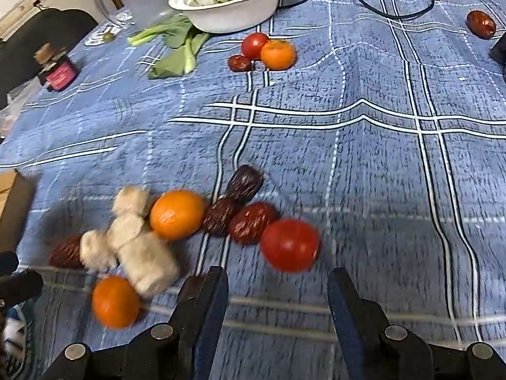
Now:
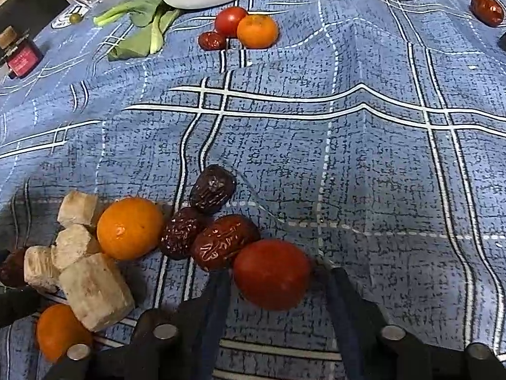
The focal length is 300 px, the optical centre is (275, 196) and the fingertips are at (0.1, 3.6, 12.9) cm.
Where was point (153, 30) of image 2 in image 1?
[186, 52]
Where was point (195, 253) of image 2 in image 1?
[231, 231]
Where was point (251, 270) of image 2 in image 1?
[274, 239]
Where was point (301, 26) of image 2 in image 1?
[315, 49]
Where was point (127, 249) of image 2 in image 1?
[176, 228]
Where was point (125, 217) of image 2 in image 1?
[173, 205]
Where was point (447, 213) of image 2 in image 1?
[432, 200]
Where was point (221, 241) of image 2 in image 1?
[251, 221]
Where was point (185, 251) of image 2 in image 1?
[224, 229]
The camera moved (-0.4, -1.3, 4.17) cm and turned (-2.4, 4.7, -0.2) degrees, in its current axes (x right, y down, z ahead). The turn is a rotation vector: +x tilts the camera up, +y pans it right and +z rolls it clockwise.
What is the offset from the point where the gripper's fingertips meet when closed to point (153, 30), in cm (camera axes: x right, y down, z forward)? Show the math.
In image 1: (186, 52)
Lens distortion: too large to triangulate
Depth: about 25.2 cm
Right of the camera: about -12.3 cm
Down from the camera: about -16.7 cm
Offset = (right, down, depth) - fingertips = (-12.3, -16.7, 25.2) - (0.1, 3.6, 12.9) = (-12.4, -20.3, 12.3) cm
Between the fingers? no
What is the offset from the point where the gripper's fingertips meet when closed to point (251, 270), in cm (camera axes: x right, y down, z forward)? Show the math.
In image 1: (274, 239)
Lens distortion: small
Without the rotation = (274, 239) rotated by (2.4, -4.7, 0.2) degrees = (249, 226)
Disparity in y = 226 - 270 = -44 px
Pixels from centre = 226 - 196 = 30 px
Depth = (focal length * move down - pixels from centre * move ahead) / disparity = (300 * (-1.3) - 30 * 4.17) / (-44) = (-390 - 125.1) / (-44) = -515.1 / (-44) = 11.7 cm
Right of the camera = (x - centre x) * depth / focal length = (251 - 275) * 11.7 / 300 = -0.9 cm
Down from the camera = (y - centre y) * depth / focal length = (270 - 196) * 11.7 / 300 = 2.9 cm
Offset = (right, down, depth) - fingertips = (-0.9, 2.9, 11.7) - (0.1, 3.6, 12.9) = (-1.0, -0.7, -1.2) cm
Between the fingers? yes
